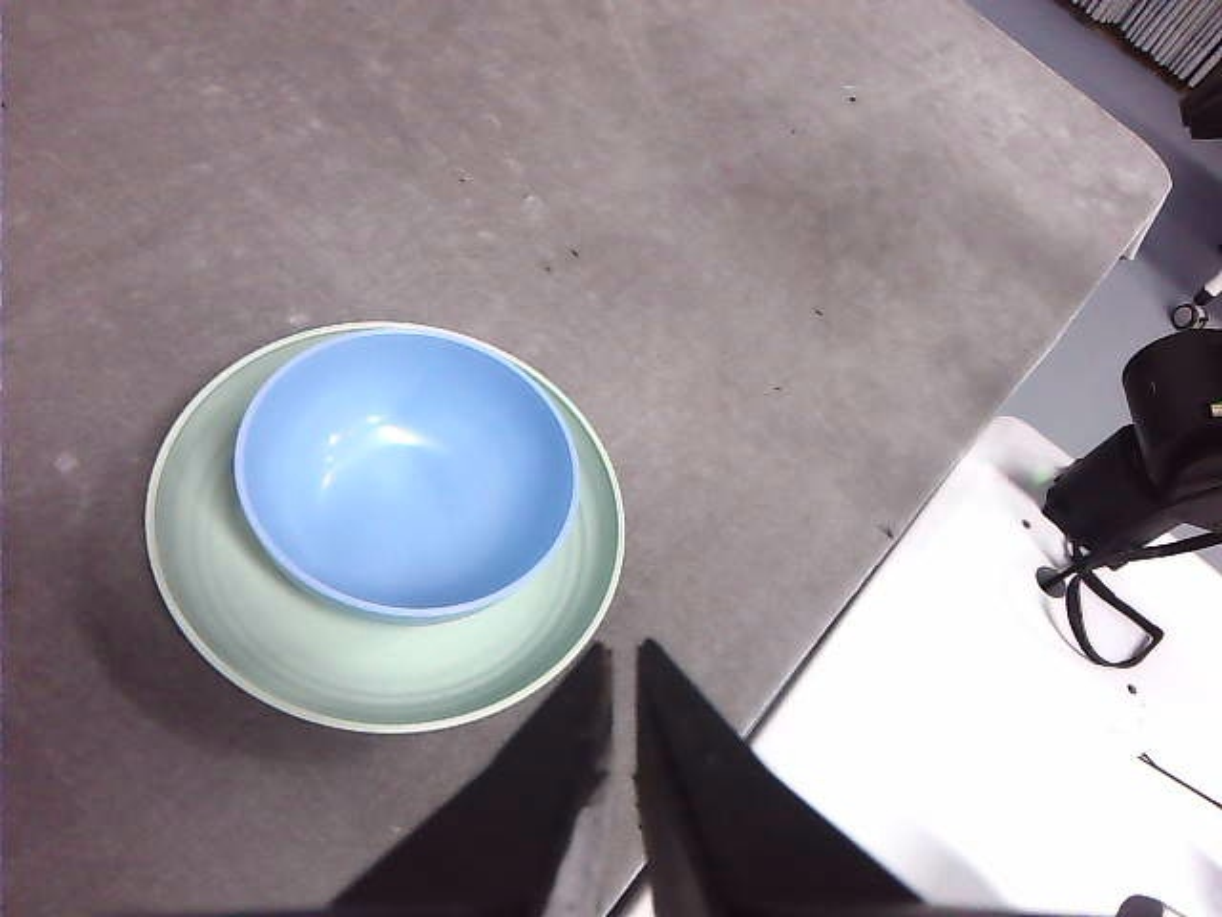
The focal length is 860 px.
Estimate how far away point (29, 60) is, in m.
0.479
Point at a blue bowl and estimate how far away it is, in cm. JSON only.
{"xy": [405, 463], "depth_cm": 41.7}
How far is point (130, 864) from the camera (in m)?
0.305
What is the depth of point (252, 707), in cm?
34.6
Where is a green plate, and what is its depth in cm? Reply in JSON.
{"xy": [329, 663], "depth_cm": 35.1}
